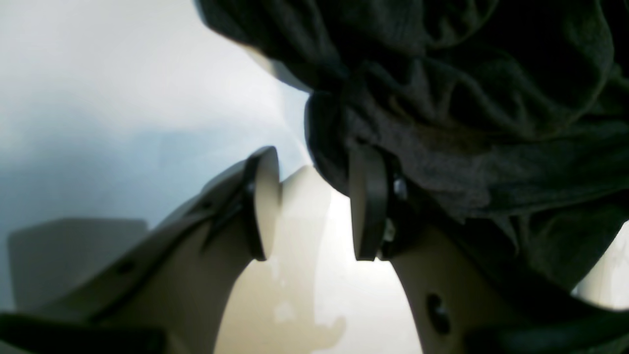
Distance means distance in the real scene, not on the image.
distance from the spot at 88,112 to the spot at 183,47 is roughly 0.042 meters
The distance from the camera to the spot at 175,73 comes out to 0.106 meters.
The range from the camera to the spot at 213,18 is 0.111 meters.
